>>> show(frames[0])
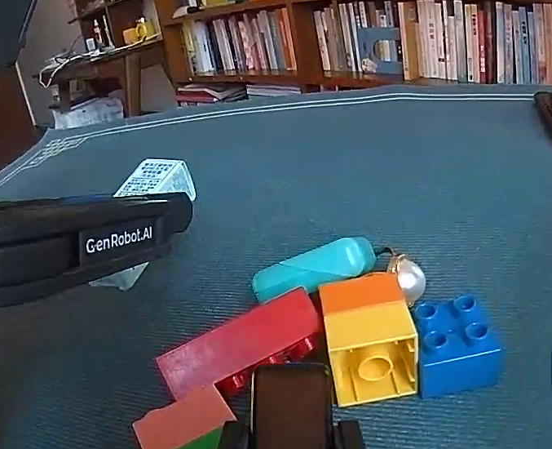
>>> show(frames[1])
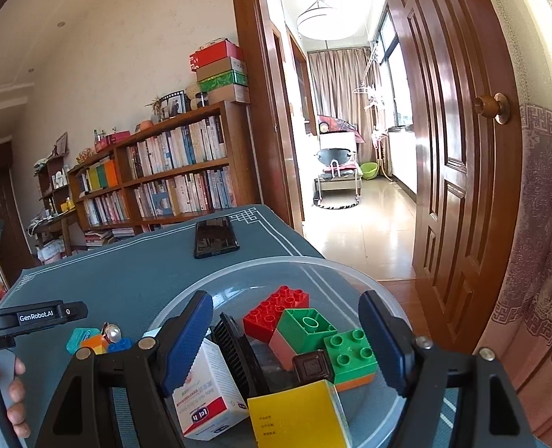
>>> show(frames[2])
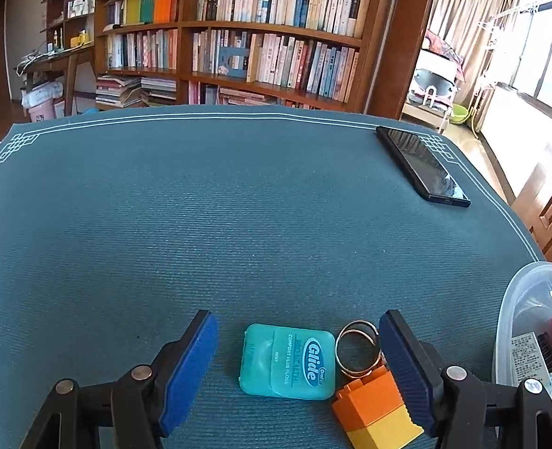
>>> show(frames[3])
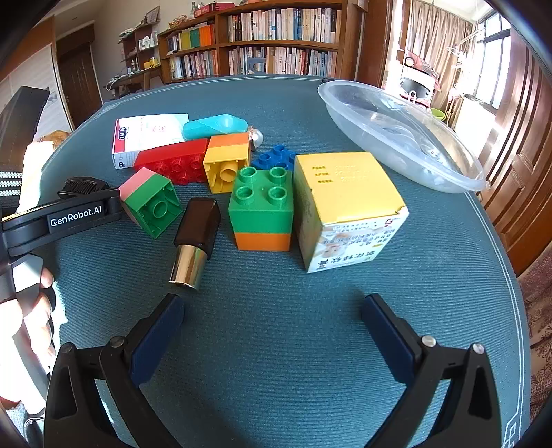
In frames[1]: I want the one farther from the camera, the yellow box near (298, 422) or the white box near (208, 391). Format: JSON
{"value": "white box"}
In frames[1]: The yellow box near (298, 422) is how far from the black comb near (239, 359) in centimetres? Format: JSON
{"value_cm": 8.6}
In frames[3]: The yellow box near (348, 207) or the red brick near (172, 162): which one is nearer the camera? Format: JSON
{"value": "yellow box"}
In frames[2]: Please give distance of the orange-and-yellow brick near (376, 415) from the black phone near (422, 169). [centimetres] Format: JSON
{"value_cm": 29.2}
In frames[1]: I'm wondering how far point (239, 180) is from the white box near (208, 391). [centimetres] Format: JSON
{"value_cm": 99.0}
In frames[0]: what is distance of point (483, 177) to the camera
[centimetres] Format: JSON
{"value_cm": 31.0}
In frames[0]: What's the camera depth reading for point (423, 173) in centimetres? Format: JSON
{"value_cm": 32.9}
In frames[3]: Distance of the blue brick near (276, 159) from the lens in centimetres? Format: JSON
{"value_cm": 15.0}
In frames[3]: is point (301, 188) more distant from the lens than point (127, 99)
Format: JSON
{"value": false}
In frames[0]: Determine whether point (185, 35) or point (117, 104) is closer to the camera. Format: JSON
{"value": "point (185, 35)"}
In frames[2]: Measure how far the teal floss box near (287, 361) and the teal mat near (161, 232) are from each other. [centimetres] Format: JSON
{"value_cm": 13.3}
